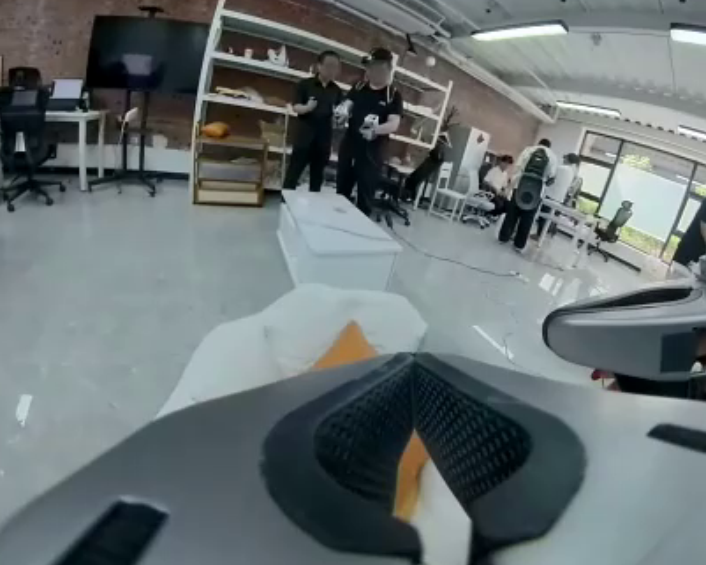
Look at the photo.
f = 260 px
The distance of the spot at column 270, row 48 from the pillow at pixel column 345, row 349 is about 3.55 m.
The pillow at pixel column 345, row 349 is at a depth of 0.67 m.
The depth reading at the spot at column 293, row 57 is 2.59 m.
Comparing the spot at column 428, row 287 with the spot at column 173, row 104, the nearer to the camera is the spot at column 428, row 287.
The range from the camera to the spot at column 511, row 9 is 1.62 m.
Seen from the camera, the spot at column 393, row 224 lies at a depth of 3.04 m.
